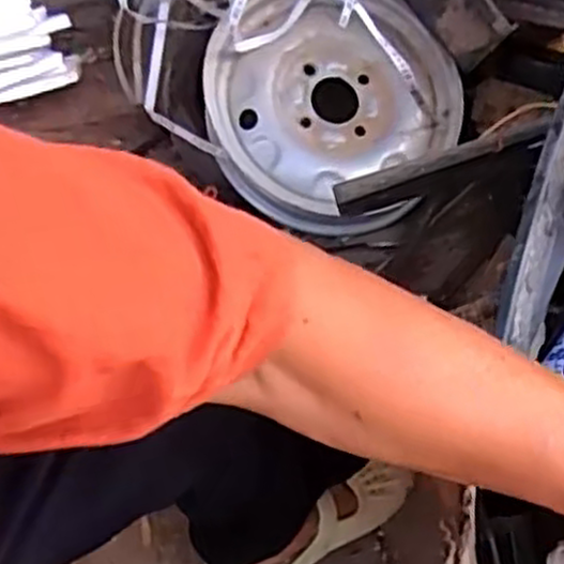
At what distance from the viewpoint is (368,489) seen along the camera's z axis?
792 millimetres

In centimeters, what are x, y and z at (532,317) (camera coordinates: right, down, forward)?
(12.1, 1.6, 37.4)

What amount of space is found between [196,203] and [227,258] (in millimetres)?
20

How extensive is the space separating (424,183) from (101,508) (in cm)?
64.1

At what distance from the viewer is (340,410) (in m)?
0.306

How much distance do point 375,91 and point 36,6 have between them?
528 mm

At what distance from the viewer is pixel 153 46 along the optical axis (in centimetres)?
115.4

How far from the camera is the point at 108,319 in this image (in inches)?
9.07

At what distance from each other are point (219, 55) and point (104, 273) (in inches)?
33.22

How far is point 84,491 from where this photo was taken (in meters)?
0.478

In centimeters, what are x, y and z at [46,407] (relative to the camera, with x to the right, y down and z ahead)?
(-6.9, 3.8, 24.8)

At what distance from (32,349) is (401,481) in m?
0.645

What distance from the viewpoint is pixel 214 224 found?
28.2 cm

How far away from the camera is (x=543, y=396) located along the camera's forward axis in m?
0.300

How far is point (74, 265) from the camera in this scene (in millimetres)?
220

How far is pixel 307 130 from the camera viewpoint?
40.59 inches

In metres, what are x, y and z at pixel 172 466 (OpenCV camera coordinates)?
(-0.068, 0.117, 0.512)
